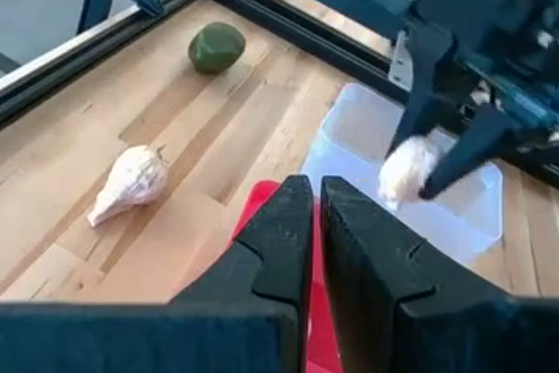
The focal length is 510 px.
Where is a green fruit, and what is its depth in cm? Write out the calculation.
Location: (218, 40)
Opposite edges: (196, 67), (235, 28)
Size in the image = sqrt((235 - 196)^2 + (67 - 28)^2) = 55 px
Actual size: about 6.3 cm
Depth = focal length * actual size / size in the image = 510 * 6.3 / 55 = 58.4 cm
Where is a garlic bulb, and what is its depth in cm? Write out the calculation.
Location: (138, 177)
Opposite edges: (108, 181), (149, 201)
Size in the image = sqrt((149 - 108)^2 + (201 - 181)^2) = 46 px
Actual size: about 3.4 cm
Depth = focal length * actual size / size in the image = 510 * 3.4 / 46 = 37.7 cm
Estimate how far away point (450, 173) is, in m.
0.30
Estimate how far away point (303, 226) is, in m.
0.08
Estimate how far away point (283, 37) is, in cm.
71.3
